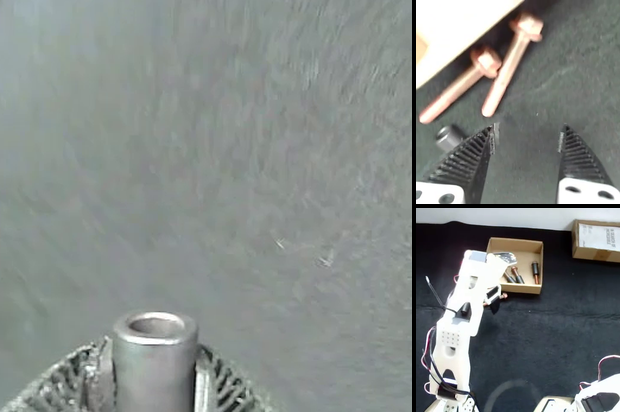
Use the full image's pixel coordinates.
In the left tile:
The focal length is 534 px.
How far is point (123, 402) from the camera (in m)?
0.12
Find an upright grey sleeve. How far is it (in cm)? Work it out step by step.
Pixel: (152, 397)
Endpoints: (115, 400), (194, 401)
Size in pixels = √((194 − 115)² + (401 − 400)²) = 79 px
Physical size ≈ 1.9 cm
Depth = focal length × physical size / size in pixels = 534 × 1.9 / 79 = 12.8 cm
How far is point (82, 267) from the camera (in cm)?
20.4
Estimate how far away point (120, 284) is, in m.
0.20
